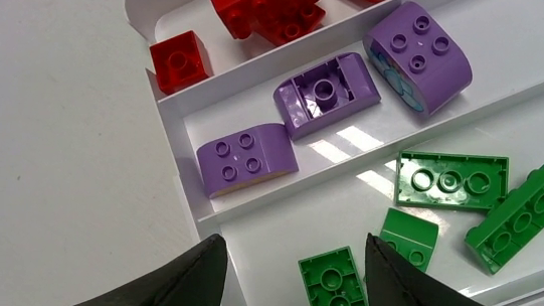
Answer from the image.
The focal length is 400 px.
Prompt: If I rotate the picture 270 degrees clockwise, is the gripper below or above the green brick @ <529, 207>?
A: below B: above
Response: A

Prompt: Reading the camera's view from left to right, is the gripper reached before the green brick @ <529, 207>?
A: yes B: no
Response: A

